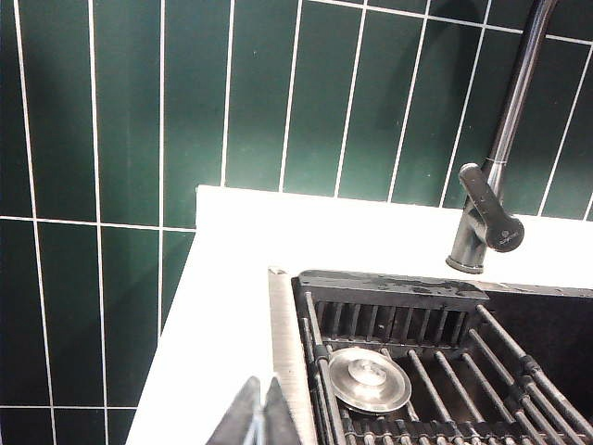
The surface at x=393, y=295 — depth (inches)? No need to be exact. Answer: 18 in
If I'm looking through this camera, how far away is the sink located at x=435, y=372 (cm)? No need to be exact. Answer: 47 cm
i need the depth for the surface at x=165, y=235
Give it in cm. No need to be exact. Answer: 57 cm
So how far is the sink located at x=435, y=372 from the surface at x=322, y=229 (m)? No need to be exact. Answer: 0.23 m
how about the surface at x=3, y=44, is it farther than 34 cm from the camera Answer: yes
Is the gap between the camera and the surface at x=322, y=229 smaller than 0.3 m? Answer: no
